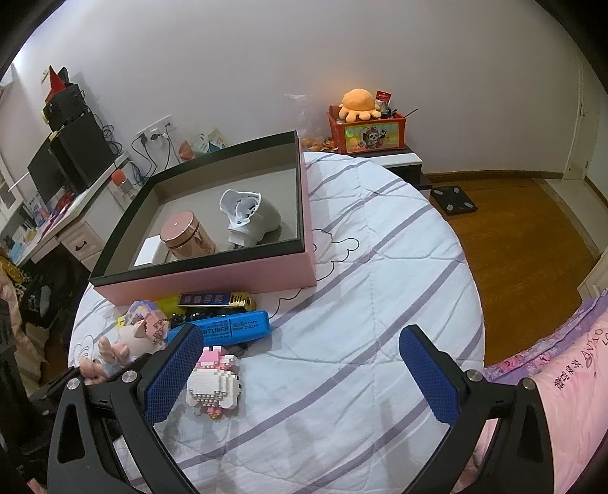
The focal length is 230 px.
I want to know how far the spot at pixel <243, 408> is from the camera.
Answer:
Approx. 6.0in.
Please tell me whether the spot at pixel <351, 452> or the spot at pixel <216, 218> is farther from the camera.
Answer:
The spot at pixel <216, 218>.
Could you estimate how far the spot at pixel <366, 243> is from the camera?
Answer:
Approx. 9.0in.
